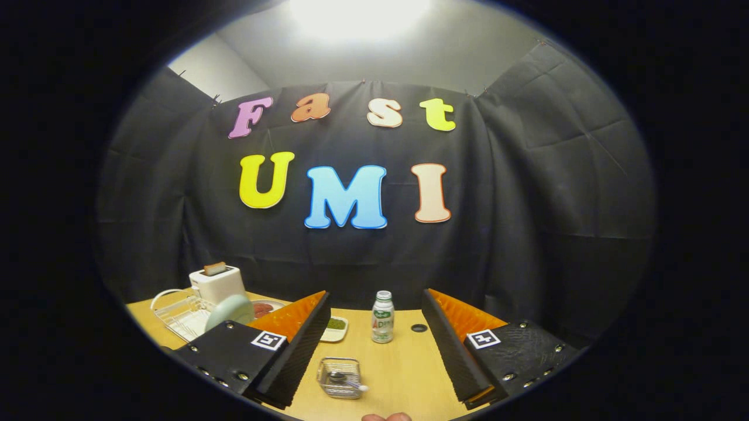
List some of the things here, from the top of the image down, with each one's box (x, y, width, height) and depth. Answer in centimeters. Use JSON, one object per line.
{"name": "colorful letter cutout", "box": [291, 93, 40, 29], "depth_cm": 80.8}
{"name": "colorful letter cutout", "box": [228, 97, 45, 42], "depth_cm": 76.1}
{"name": "colorful letter cutout", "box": [420, 98, 36, 33], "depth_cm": 85.9}
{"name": "colorful letter cutout", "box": [367, 98, 36, 29], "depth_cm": 83.9}
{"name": "colorful letter cutout", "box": [239, 151, 56, 58], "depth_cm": 75.9}
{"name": "colorful letter cutout", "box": [411, 163, 40, 60], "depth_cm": 81.8}
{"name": "colorful letter cutout", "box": [304, 165, 83, 64], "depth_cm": 80.3}
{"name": "white bottle", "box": [372, 291, 22, 52], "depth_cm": 43.2}
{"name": "white tray", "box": [320, 316, 29, 26], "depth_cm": 45.4}

